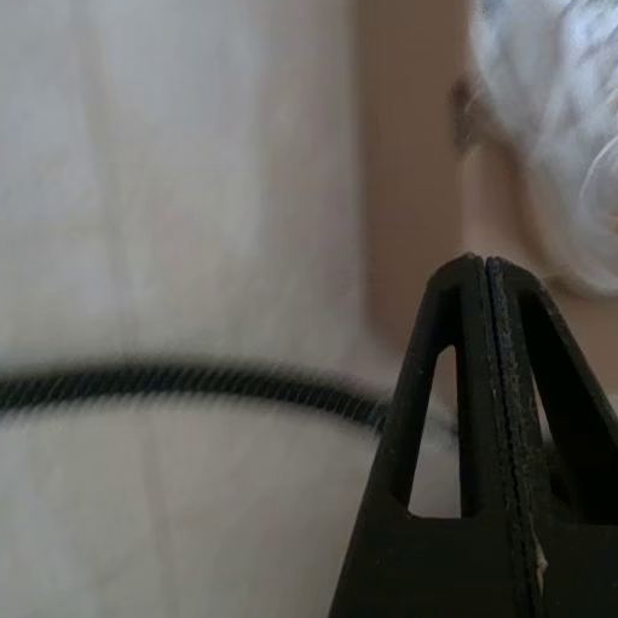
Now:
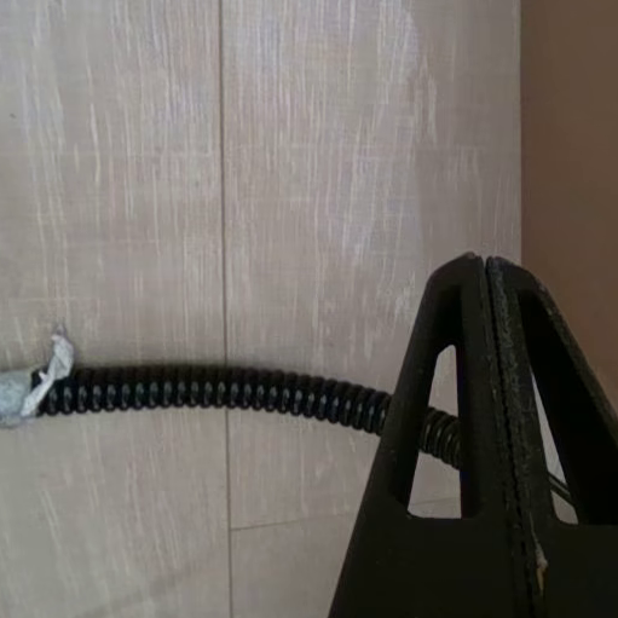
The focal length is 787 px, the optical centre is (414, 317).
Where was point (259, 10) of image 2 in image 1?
[124, 33]
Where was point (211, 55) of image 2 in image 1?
[85, 76]
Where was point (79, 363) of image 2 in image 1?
out of view
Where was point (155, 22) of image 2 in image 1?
[30, 51]
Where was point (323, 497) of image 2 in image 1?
[244, 477]
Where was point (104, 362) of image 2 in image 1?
[19, 365]
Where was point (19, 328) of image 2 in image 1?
out of view
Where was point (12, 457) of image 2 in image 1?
out of view
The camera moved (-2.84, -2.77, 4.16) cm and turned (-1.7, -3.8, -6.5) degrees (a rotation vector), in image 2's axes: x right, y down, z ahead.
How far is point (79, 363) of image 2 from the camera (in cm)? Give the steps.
Same point in image 1: out of view, so can't triangulate
Estimated depth: about 34.4 cm
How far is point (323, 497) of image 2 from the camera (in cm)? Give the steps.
Same point in image 1: (244, 477)
Lens distortion: small
Corrected for the turn = (244, 477) rotated by (1.7, 3.8, 6.5) degrees = (283, 434)
Shift in y = 434 - 497 = -63 px
Pixels from centre = 434 - 317 = 117 px
Depth = (focal length * move down - pixels from centre * move ahead) / shift = (787 * (-2.77) - 117 * 4.16) / (-63) = (-2179.99 - 486.72) / (-63) = -2666.71 / (-63) = 42.3 cm
